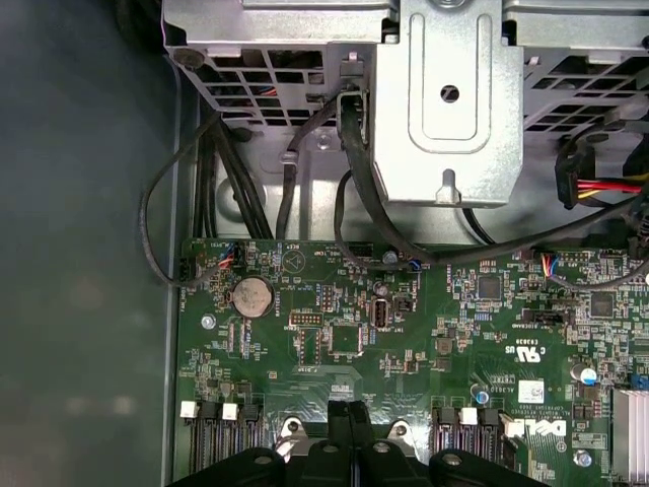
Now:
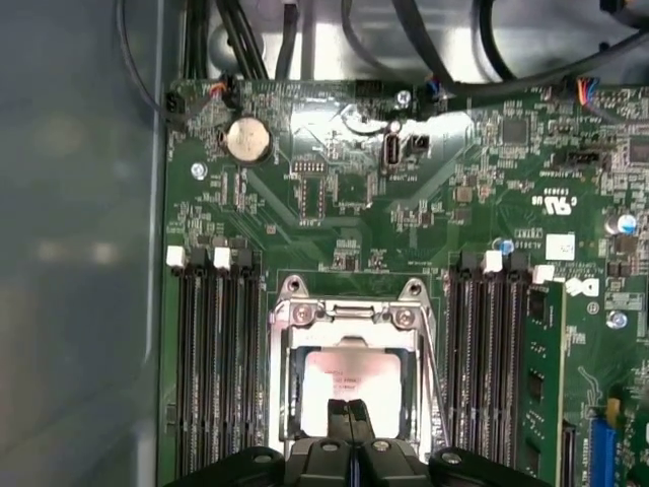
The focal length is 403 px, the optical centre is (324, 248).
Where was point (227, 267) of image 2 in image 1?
[234, 419]
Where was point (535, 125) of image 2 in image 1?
[508, 282]
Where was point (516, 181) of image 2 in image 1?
[491, 332]
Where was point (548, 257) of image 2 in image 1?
[520, 400]
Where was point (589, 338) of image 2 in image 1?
[558, 474]
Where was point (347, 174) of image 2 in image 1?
[340, 326]
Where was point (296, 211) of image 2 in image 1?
[295, 359]
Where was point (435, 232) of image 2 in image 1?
[419, 379]
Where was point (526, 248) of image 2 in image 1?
[501, 392]
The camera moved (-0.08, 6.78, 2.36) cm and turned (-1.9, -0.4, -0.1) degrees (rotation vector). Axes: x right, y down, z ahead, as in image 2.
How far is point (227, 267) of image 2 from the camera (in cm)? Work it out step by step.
Same point in image 1: (234, 419)
Lens distortion: small
Corrected for the turn = (234, 419) rotated by (1.9, 0.4, 0.1) degrees = (238, 403)
Shift in y = 403 - 267 = 136 px
Pixels from centre = 403 - 248 = 155 px
Depth = (focal length * move down - pixels from centre * move ahead) / shift = (403 * 6.78 - 155 * 2.36) / 136 = (2732.34 - 365.8) / 136 = 2366.54 / 136 = 17.4 cm
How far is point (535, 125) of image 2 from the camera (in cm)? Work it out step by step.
Same point in image 1: (508, 282)
Lens distortion: small
Corrected for the turn = (508, 282) rotated by (1.9, 0.4, 0.1) degrees = (511, 269)
Shift in y = 269 - 125 = 144 px
Pixels from centre = 269 - 248 = 21 px
Depth = (focal length * move down - pixels from centre * move ahead) / shift = (403 * 6.78 - 21 * 2.36) / 144 = (2732.34 - 49.56) / 144 = 2682.78 / 144 = 18.6 cm
